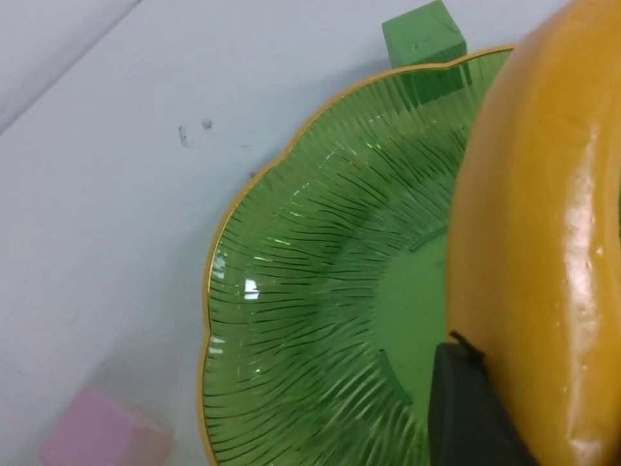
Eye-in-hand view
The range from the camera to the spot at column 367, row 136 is 28.7cm.
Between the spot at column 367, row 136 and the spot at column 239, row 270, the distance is 9.1cm.
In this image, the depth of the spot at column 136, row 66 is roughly 42.6cm.
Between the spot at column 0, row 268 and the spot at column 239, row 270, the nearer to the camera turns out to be the spot at column 239, row 270.
